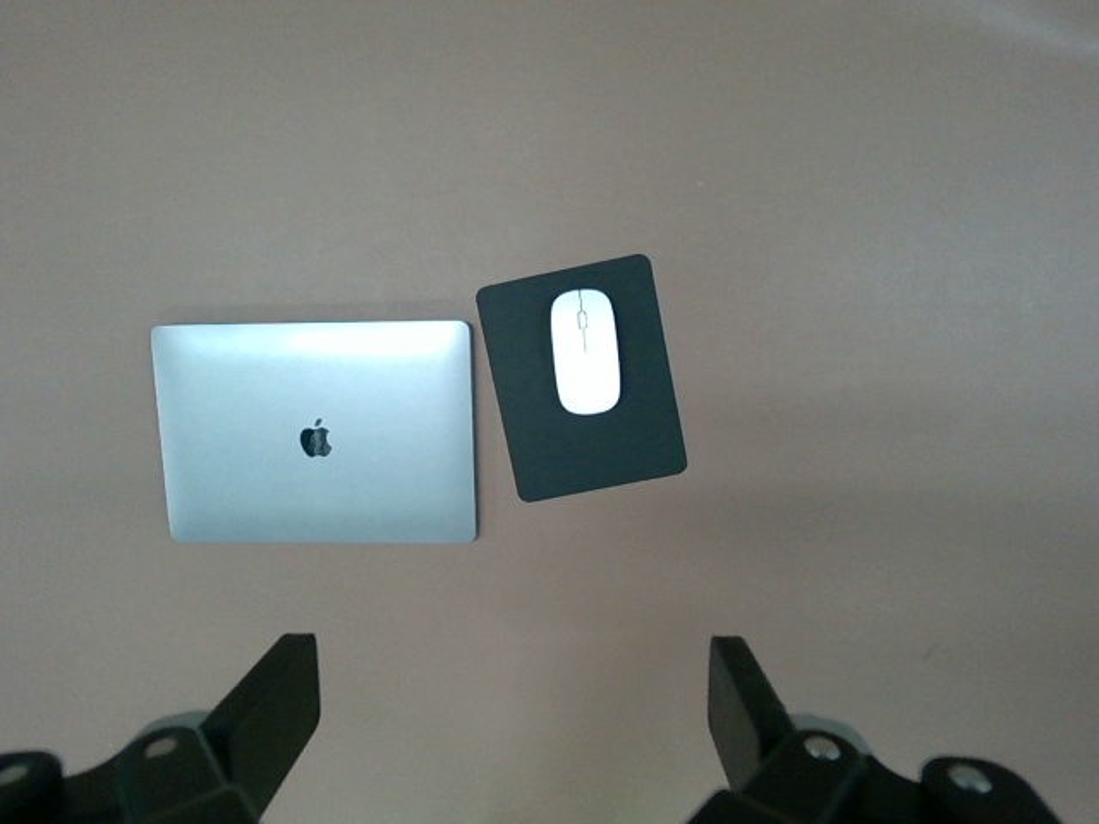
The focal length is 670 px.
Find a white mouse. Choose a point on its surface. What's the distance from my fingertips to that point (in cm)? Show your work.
Where the fingertips would meet: at (513, 670), depth ~ 16.4 cm
White mouse: at (581, 316), depth ~ 59.7 cm
Forward = object depth - fingertip depth = 59.7 - 16.4 = 43.3 cm
Right of the fingertips ~ 3.4 cm
Down from the fingertips ~ -15.4 cm
Total distance = sqrt(forward**2 + right**2 + down**2) = sqrt(43.3**2 + 3.4**2 + (-15.4)**2) = 46.1 cm
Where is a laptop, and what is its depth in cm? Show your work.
Position in the image: (315, 433)
Edges: (160, 435), (472, 431)
Size in the image = sqrt((472 - 160)**2 + (435 - 431)**2) = 312 px
Physical size ~ 30.4 cm
Depth = focal length * physical size / size in the image = 670 * 30.4 / 312 = 65.3 cm
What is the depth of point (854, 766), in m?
0.10
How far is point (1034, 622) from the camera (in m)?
0.64
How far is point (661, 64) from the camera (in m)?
0.59
